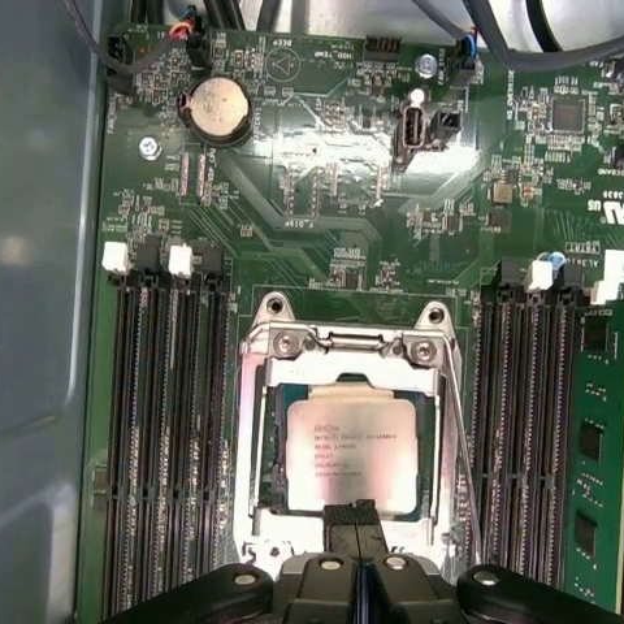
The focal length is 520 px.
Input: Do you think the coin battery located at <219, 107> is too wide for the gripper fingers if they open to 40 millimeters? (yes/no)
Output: no
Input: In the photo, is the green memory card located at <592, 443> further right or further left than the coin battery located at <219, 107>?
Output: right
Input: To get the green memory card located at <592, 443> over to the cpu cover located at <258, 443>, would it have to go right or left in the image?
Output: left
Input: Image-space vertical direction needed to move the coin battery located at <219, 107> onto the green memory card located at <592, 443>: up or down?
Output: down
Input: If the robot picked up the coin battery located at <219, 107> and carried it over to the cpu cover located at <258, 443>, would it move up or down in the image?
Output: down
